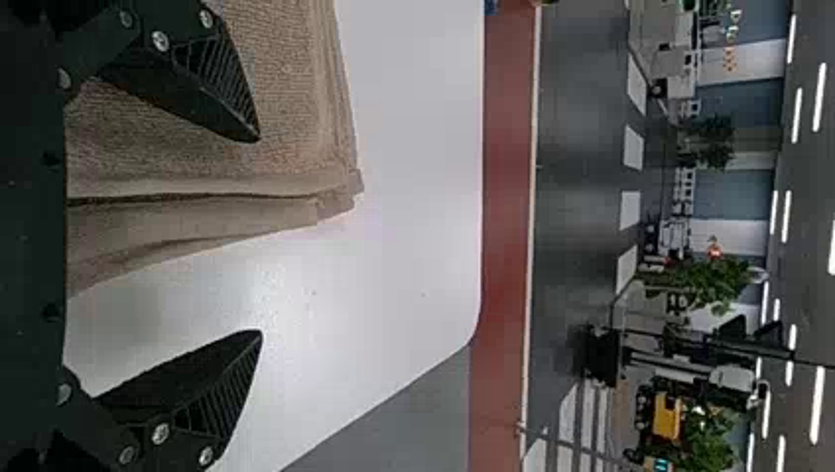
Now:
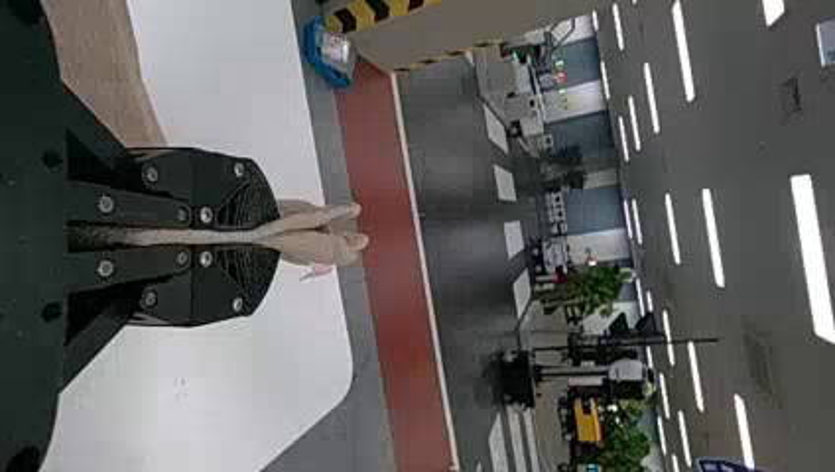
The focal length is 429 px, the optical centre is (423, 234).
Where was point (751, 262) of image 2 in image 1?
out of view
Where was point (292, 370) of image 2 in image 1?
[423, 306]
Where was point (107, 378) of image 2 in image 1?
[240, 274]
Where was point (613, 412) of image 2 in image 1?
[698, 414]
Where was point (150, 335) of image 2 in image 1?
[289, 233]
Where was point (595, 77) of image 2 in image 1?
[778, 36]
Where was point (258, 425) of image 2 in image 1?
[383, 360]
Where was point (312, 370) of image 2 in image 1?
[442, 310]
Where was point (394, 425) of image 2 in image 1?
[472, 370]
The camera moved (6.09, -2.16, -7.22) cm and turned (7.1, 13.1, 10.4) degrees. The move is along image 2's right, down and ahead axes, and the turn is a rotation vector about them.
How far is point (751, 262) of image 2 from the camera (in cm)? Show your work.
In image 1: out of view, so can't triangulate
Depth ≈ 434.7 cm
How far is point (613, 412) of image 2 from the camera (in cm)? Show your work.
In image 1: (698, 414)
Lens distortion: small
Without the rotation = (698, 414) rotated by (-7.1, -13.1, -10.4) degrees = (615, 412)
Disparity in x = 615 − 613 = 2 px, too small to triangulate
Depth ≈ 873.7 cm
